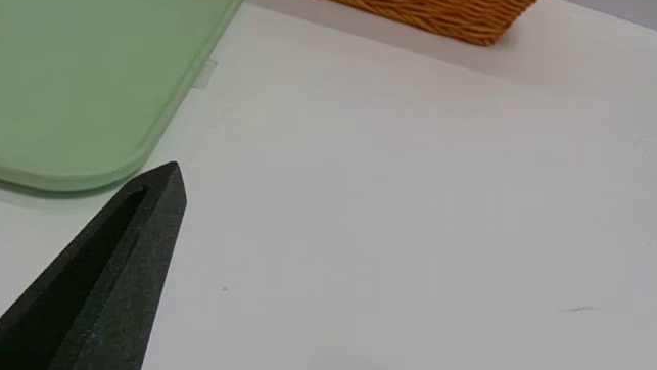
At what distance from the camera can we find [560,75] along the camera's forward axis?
475 millimetres

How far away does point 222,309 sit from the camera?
0.789ft

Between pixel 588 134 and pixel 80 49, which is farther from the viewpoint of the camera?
pixel 588 134

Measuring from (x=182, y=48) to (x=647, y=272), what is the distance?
0.885 ft

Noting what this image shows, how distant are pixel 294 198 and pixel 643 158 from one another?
240 millimetres

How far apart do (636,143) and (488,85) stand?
0.339ft

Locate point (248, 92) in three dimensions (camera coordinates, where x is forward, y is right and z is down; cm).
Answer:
(35.6, -4.1, -4.8)

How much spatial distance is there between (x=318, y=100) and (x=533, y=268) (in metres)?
0.148

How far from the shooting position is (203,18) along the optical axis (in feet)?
1.315

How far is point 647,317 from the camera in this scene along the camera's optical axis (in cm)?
28.9

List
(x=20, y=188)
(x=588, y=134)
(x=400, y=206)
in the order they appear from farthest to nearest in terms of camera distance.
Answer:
(x=588, y=134)
(x=400, y=206)
(x=20, y=188)

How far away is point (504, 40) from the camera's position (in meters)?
0.496

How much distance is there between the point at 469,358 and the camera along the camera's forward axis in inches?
9.75

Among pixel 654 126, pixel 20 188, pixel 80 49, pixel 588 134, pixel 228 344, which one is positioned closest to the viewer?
pixel 228 344

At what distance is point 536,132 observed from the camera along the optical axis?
0.398m

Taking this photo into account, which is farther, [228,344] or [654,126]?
[654,126]

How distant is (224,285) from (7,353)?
171 millimetres

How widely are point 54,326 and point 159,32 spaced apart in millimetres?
316

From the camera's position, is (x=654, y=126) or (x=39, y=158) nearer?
(x=39, y=158)

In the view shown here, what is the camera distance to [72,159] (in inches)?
11.09

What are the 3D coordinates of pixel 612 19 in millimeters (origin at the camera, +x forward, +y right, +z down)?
(599, 262, -152)

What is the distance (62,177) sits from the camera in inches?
10.27

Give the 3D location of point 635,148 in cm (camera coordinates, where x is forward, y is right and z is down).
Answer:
(41.5, 19.8, -2.3)
